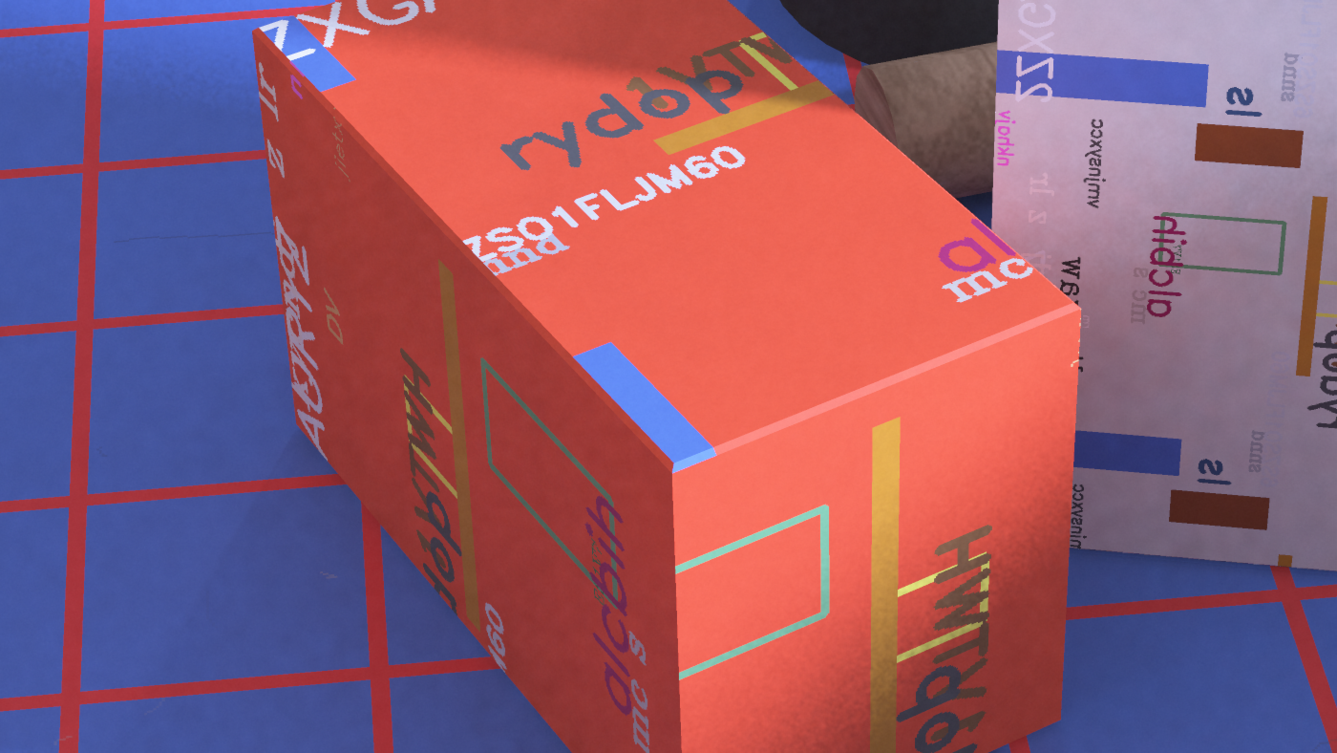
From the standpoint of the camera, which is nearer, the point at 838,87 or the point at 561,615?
the point at 561,615

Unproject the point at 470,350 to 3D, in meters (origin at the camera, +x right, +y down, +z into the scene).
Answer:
(-0.028, -0.004, 0.533)

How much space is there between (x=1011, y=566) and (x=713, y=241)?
2.43 inches

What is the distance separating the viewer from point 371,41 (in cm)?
56.3

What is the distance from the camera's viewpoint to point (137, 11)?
712 mm

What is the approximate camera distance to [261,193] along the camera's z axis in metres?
0.666

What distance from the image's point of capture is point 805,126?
1.780 ft

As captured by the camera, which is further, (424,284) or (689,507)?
(424,284)

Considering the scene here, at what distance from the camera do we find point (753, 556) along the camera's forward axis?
0.501m

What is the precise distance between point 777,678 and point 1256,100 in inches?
4.10

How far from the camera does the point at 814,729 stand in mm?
527

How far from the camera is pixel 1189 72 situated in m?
0.528

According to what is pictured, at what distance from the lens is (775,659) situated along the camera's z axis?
51.4 centimetres

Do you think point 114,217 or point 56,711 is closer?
point 56,711

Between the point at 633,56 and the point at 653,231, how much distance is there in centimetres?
4.3

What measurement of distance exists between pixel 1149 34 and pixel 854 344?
6.4cm

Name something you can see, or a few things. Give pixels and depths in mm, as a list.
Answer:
- box [673,375]: 499 mm

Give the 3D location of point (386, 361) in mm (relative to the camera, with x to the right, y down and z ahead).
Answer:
(-42, -2, 565)
